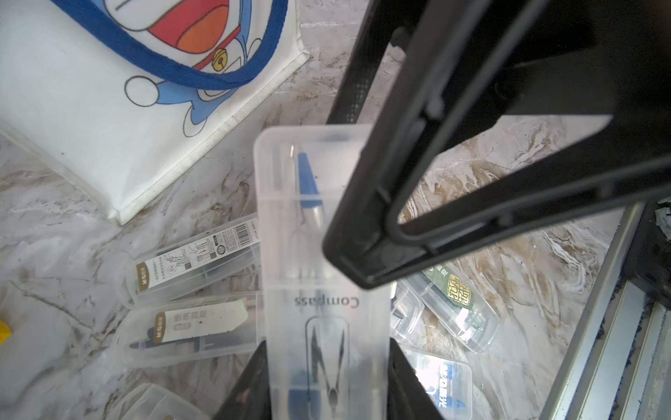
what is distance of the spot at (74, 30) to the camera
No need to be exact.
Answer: 15 centimeters
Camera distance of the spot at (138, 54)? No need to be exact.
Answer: 16 centimeters
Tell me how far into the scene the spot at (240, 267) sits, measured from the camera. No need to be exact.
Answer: 23 centimeters
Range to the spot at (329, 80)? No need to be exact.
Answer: 33 centimeters
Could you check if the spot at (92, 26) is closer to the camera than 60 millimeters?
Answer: Nope
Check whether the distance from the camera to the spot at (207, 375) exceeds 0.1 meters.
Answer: Yep
